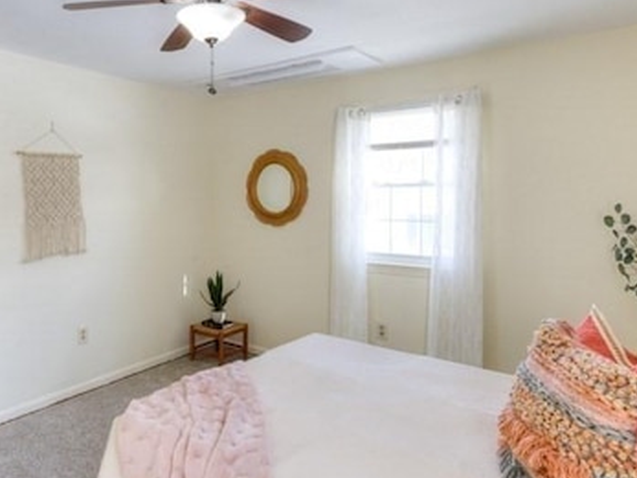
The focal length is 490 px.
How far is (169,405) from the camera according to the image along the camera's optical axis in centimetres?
182

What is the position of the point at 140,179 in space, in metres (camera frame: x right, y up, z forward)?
(-1.48, 0.49, 3.86)

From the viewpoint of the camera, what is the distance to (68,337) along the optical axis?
330 cm

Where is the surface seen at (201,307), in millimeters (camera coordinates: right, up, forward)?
(-1143, -659, 4577)

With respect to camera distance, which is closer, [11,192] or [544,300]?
[11,192]

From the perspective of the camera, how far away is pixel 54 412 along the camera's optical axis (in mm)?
3030

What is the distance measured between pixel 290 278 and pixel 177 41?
253 centimetres

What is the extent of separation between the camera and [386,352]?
279 cm

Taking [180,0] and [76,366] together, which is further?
[76,366]

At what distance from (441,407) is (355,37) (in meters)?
2.11

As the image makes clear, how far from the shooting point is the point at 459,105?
3546 millimetres

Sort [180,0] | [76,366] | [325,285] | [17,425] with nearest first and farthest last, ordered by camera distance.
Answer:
[180,0], [17,425], [76,366], [325,285]

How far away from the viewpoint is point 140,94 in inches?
151

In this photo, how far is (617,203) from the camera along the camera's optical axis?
326 cm

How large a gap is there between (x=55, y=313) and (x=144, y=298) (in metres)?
0.84

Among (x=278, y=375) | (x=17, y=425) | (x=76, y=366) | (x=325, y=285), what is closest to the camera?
(x=278, y=375)

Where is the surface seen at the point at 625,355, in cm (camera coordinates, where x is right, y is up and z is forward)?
(88, -35, 169)

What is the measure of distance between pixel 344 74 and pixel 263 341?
2377 mm

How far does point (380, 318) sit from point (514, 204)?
4.03ft

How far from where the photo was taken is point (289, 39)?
7.09 ft

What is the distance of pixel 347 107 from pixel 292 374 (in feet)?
7.67

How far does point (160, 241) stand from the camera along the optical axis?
4.10m

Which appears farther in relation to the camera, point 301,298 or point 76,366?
point 301,298
